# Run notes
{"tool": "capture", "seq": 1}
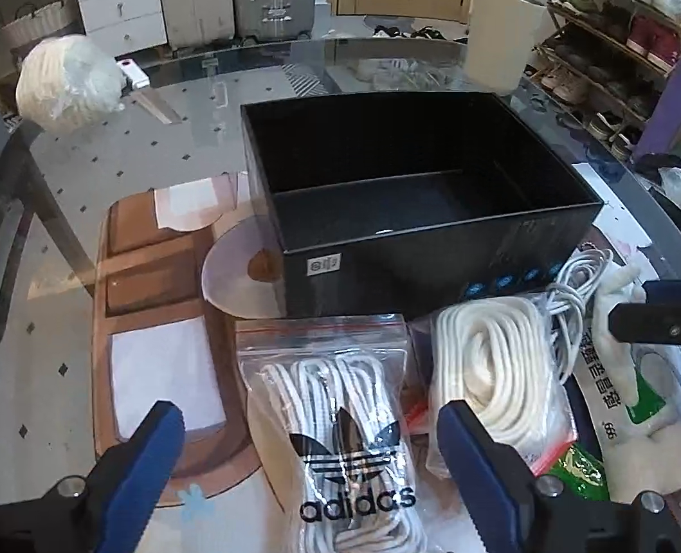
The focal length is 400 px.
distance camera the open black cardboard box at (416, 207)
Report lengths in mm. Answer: 264 mm
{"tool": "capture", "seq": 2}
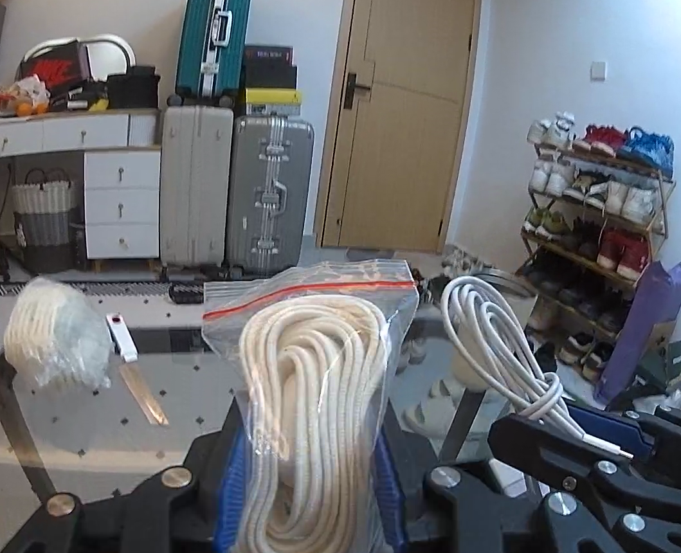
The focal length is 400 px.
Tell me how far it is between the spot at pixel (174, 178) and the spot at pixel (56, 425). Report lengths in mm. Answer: 1422 mm
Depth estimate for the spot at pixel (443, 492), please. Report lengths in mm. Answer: 69 mm
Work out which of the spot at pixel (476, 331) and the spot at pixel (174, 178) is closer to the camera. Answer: the spot at pixel (476, 331)
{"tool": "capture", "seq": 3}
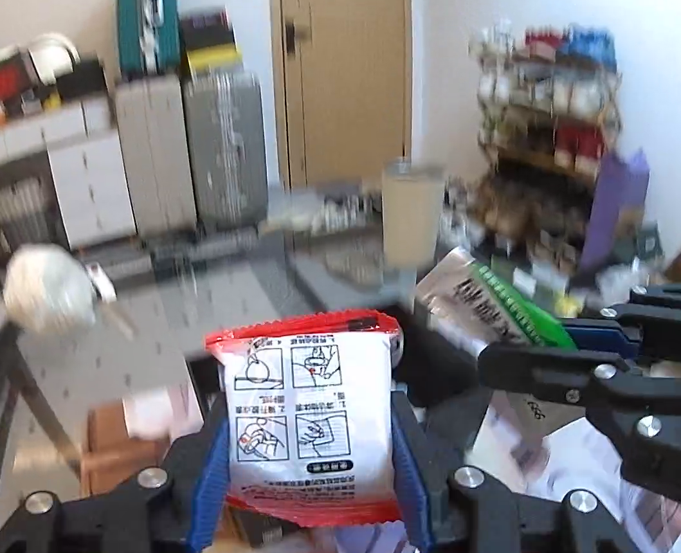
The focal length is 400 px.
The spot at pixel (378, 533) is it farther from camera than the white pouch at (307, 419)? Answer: yes
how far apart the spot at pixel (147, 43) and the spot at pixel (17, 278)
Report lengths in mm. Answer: 1476 mm
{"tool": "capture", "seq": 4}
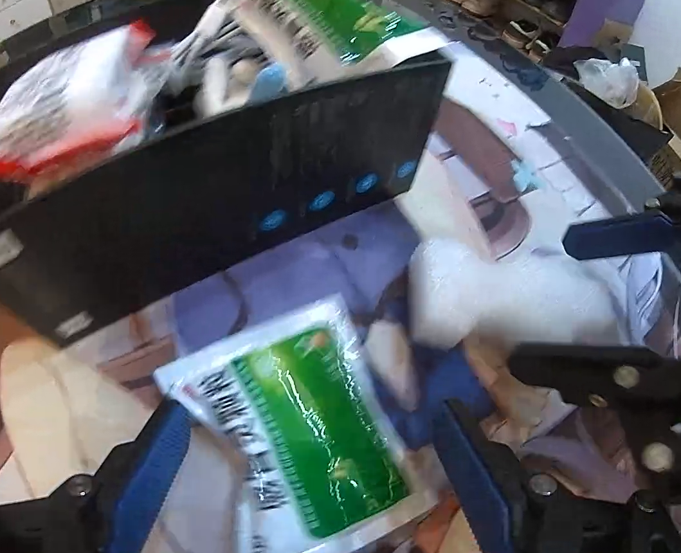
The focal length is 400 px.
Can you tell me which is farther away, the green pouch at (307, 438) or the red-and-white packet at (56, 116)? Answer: the green pouch
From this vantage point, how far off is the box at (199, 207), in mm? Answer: 119 mm
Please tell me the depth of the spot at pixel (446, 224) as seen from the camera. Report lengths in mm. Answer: 183 mm
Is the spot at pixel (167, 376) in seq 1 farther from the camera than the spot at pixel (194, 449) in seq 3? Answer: yes
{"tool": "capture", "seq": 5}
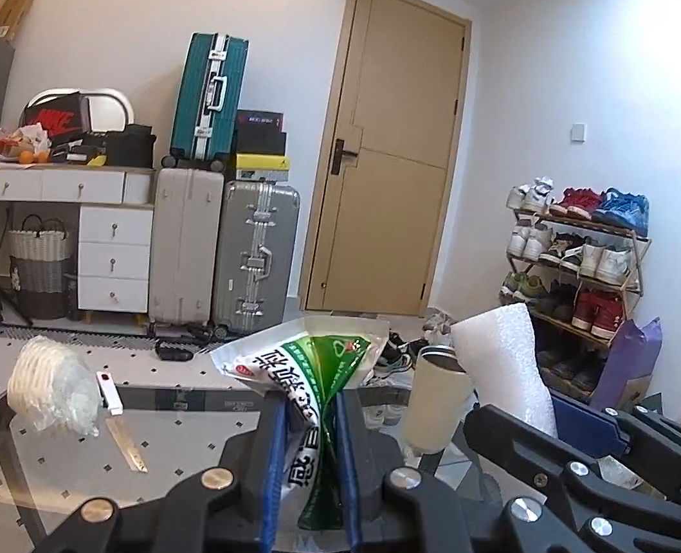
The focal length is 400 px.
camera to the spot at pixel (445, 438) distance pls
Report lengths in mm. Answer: 479 mm
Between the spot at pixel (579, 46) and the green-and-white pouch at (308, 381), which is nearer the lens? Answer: the green-and-white pouch at (308, 381)
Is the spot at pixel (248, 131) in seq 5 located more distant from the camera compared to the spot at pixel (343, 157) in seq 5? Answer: no
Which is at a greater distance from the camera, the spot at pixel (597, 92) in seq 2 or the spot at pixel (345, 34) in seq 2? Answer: the spot at pixel (345, 34) in seq 2
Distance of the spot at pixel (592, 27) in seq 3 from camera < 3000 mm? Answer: yes
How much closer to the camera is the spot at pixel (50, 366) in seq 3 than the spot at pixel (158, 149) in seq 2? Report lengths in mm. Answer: 1112 mm
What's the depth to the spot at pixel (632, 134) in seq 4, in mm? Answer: 447 mm
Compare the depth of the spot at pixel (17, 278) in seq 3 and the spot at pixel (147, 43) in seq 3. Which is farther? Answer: the spot at pixel (147, 43) in seq 3
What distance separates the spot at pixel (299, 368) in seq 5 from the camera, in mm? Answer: 122 mm
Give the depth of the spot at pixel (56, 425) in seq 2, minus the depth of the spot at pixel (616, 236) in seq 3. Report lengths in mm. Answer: -913 mm
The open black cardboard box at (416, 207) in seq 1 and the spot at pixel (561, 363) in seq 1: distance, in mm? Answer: 138 mm
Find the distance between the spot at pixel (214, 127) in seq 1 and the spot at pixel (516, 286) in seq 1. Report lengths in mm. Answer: 285 mm
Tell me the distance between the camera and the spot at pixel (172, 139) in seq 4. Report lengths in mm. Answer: 92 mm
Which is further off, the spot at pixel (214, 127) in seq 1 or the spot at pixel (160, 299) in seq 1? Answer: the spot at pixel (214, 127) in seq 1
